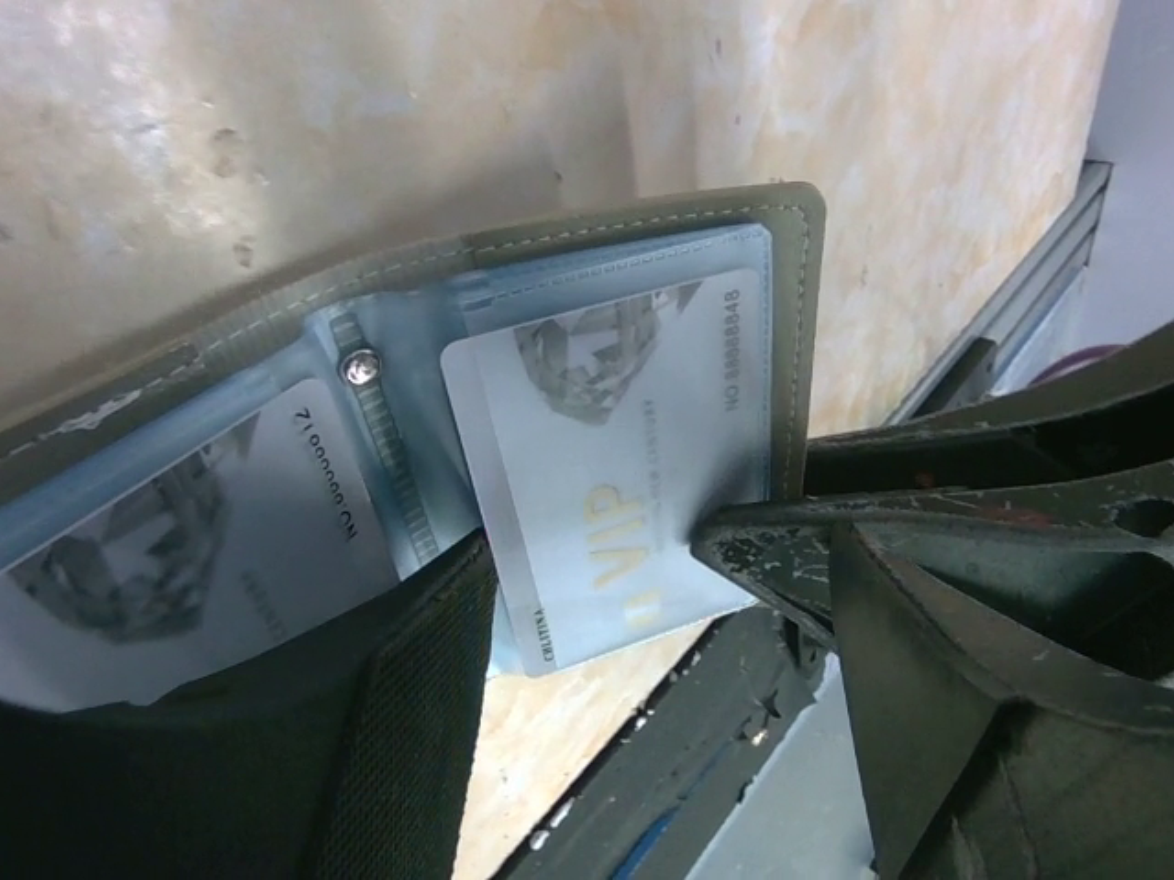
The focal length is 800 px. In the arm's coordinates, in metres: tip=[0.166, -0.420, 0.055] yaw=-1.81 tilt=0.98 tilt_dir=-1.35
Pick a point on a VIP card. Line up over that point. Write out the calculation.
VIP card: at (604, 468)
Spot straight below the gripper: (630, 525)
Offset right in the image: about -0.005 m
Offset up in the image: about 0.015 m
Image right, in the arm's axes = (cos(yaw), sin(yaw)) = (cos(-1.81), sin(-1.81)) = (-0.237, -0.972)
Image up, in the arm's axes = (-sin(yaw), cos(yaw)) = (0.972, -0.237)
Move = offset right * image right + offset up * image up = -0.005 * (-0.237, -0.972) + 0.015 * (0.972, -0.237) = (0.016, 0.001) m
New position = tip + move = (0.166, -0.420) + (0.016, 0.001) = (0.182, -0.419) m
Distance to move = sqrt(0.016^2 + 0.001^2) = 0.016 m
Lined up before the move (within 0.02 m)? 0.016 < 0.02, so yes
